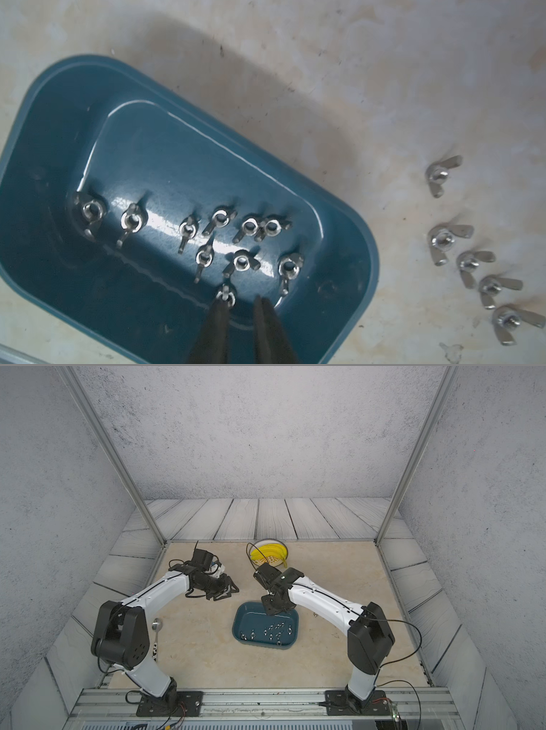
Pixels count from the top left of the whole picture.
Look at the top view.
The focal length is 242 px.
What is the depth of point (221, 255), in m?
0.221
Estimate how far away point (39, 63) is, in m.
0.207
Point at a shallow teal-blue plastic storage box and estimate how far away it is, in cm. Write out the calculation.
Pixel: (13, 179)
Opposite edges: (8, 139), (340, 344)
Apparent span = sqrt((340 - 8)^2 + (344 - 139)^2) = 390 px
Actual span: about 25.2 cm
Distance = focal length * actual span / apparent span = 242 * 25.2 / 390 = 15.6 cm
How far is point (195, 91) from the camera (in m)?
0.204
